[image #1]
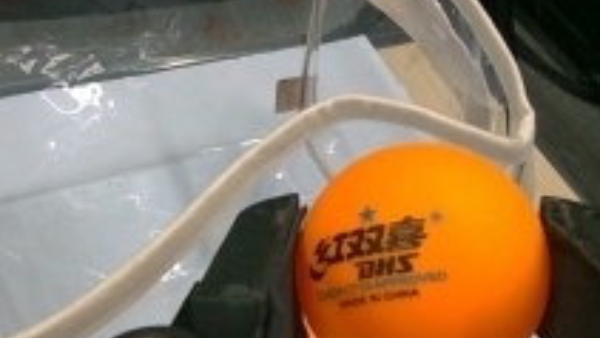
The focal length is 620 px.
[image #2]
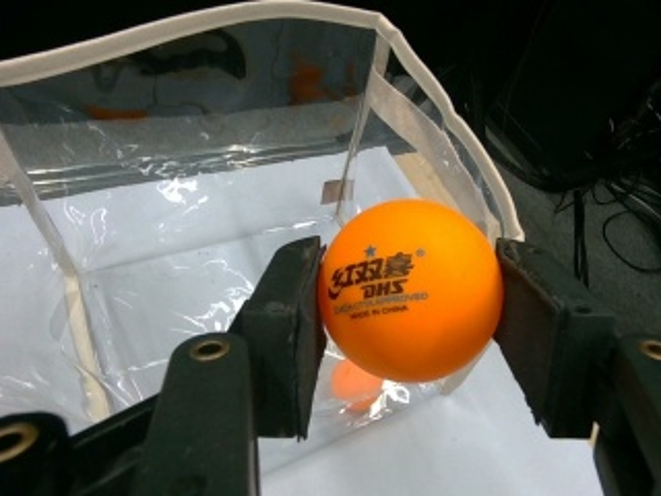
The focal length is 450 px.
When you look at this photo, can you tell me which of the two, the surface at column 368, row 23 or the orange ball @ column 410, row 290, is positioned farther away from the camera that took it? the surface at column 368, row 23
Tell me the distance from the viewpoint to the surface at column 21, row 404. 316 millimeters
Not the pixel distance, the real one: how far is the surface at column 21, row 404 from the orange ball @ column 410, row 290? 343 millimeters
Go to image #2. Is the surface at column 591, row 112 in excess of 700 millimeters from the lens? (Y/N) Y
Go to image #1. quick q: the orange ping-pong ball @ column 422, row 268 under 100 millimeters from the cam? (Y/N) Y
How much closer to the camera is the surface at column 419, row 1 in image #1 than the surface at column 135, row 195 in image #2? 131 millimeters
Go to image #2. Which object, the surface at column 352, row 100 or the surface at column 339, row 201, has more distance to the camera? the surface at column 339, row 201
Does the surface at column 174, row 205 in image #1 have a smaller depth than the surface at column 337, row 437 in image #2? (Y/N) N
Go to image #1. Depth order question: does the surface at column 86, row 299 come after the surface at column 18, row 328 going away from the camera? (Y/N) N
